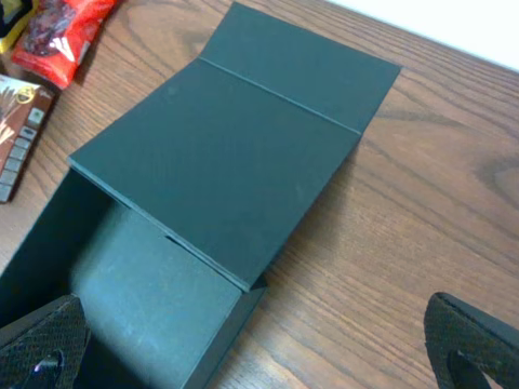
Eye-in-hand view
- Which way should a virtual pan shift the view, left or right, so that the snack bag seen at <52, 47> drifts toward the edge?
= right
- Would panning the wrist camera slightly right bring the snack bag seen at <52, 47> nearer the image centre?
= no
